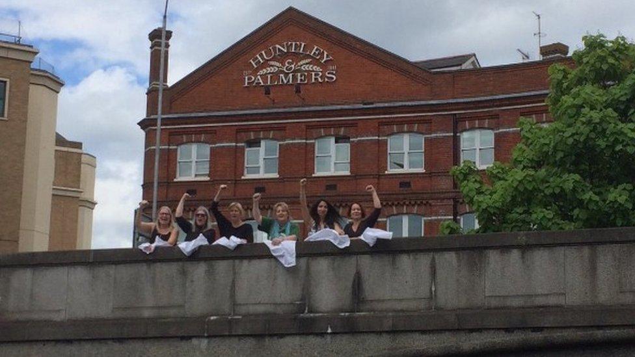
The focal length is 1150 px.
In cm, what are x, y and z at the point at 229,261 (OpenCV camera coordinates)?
(-110, 104, 1441)

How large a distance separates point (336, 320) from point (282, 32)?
3640cm

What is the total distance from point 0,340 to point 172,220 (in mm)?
2799

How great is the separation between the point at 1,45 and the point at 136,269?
34218 mm

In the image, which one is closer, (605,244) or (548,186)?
(605,244)

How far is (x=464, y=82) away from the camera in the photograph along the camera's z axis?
151ft

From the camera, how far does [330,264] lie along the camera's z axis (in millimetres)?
13852

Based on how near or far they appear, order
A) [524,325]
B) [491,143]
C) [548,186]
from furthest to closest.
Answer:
1. [491,143]
2. [548,186]
3. [524,325]

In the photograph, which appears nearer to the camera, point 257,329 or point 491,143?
point 257,329

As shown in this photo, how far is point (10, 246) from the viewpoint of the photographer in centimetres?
4712

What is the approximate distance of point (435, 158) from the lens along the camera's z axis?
150 feet

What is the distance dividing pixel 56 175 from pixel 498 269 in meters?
53.3

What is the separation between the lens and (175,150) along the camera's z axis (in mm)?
49219

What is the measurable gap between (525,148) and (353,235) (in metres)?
14.0

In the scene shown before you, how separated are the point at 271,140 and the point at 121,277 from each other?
33512mm

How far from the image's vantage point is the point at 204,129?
4891 centimetres

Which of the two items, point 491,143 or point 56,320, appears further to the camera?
point 491,143

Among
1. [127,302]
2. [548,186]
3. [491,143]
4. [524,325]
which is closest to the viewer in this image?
[524,325]

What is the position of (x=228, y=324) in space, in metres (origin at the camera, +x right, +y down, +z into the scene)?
(-1.09, 1.77, 14.04)

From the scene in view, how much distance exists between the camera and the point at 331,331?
13453mm

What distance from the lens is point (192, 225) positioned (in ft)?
51.2

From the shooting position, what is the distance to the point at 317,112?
4744 cm

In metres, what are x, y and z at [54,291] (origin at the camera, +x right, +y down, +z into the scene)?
(-3.51, 1.51, 15.41)
